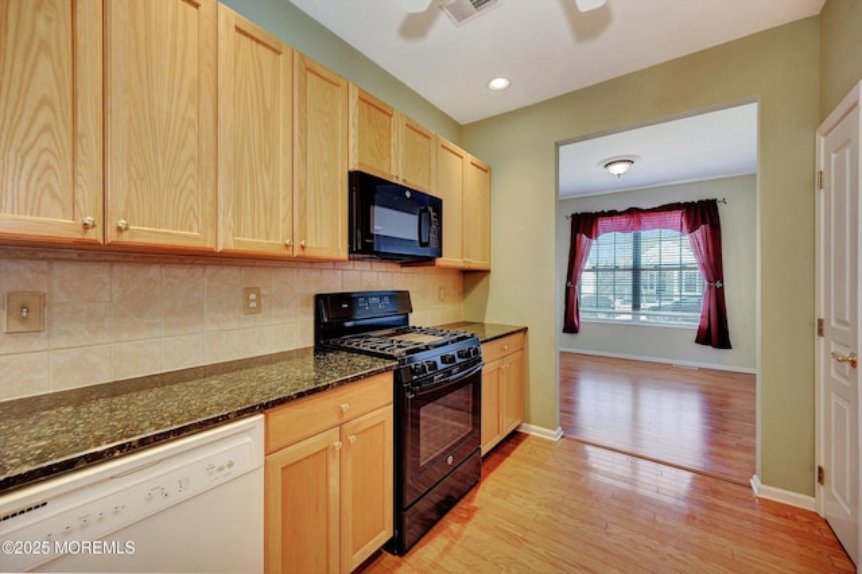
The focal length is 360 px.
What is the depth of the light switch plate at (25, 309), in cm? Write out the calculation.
Opposite edges: (25, 291), (25, 333)
Actual size ≈ 13.3 cm
Apparent size = 333 − 291 = 42 px
Distance = focal length × actual size / apparent size = 360 × 13.3 / 42 = 114.0 cm
